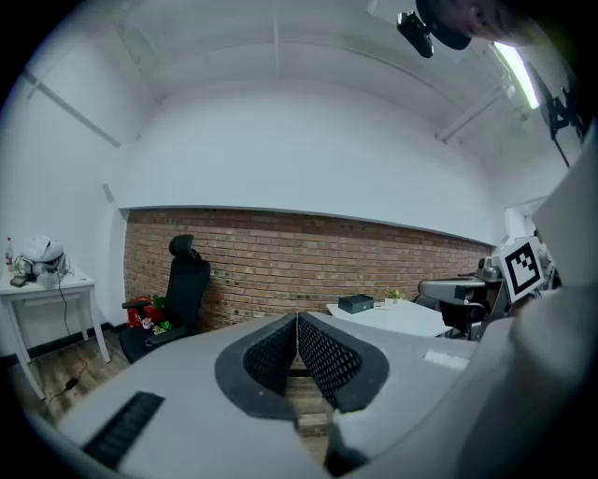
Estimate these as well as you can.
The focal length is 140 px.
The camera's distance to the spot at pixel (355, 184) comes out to 1.040 metres.
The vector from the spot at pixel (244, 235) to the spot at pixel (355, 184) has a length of 0.980 metres.
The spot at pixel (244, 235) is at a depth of 1.102 metres.
